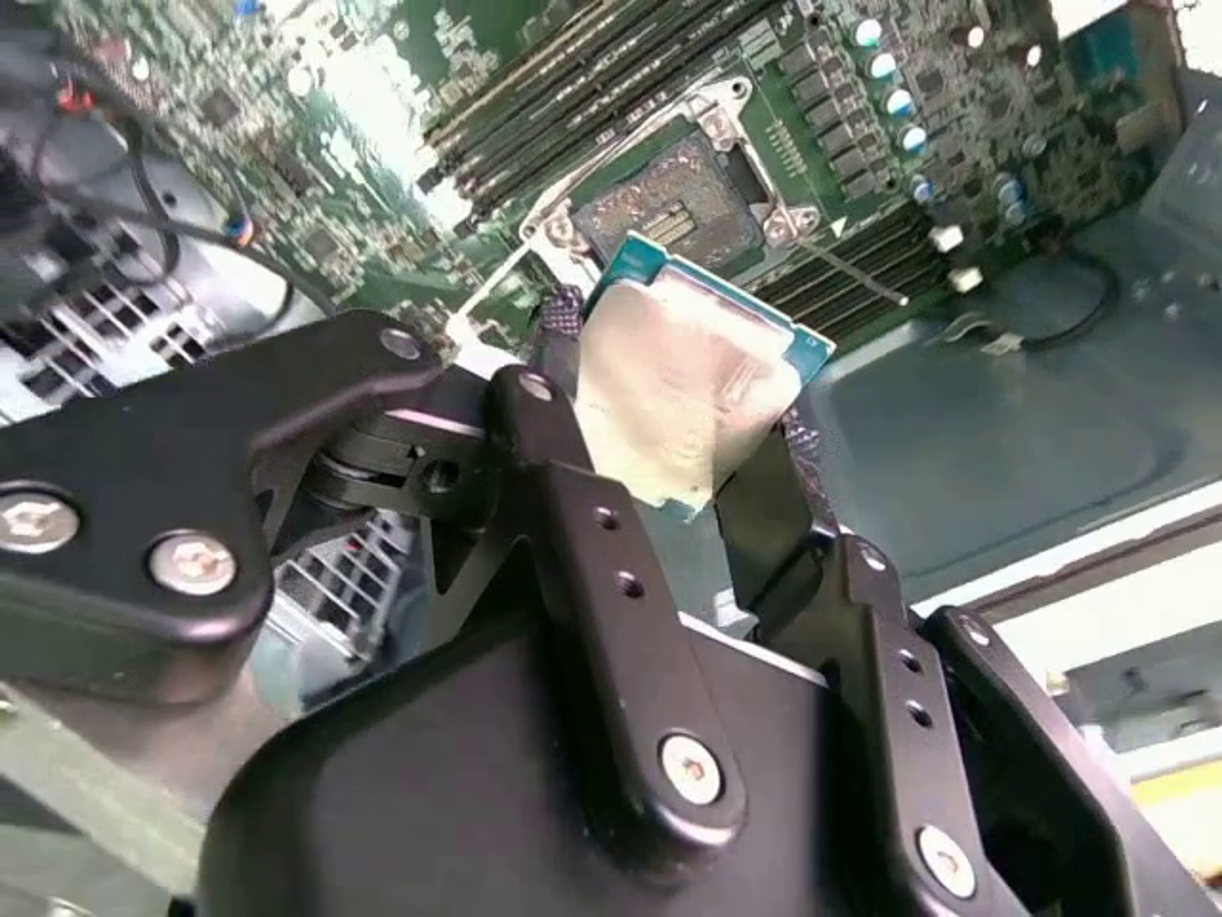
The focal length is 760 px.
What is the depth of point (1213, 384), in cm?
21.3
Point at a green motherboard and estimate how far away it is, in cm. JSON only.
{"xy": [426, 153], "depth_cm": 28.2}
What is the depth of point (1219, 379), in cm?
21.4
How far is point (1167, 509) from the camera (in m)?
0.187
